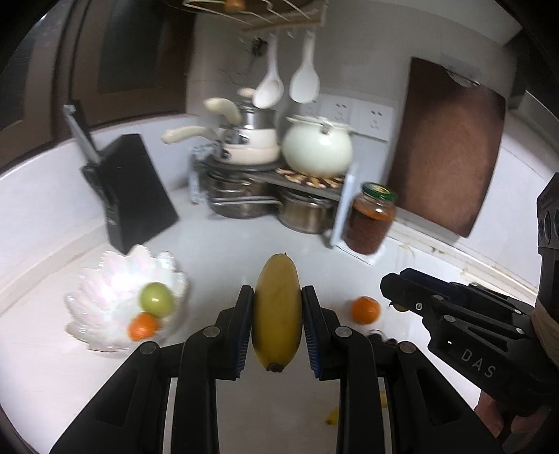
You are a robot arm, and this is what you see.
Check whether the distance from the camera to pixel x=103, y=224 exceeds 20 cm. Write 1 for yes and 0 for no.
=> 1
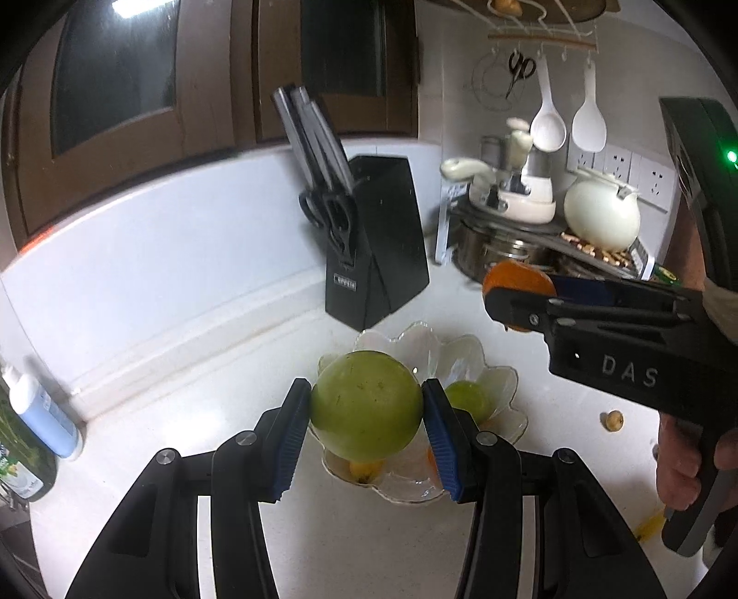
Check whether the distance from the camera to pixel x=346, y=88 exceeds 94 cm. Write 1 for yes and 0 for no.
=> 0
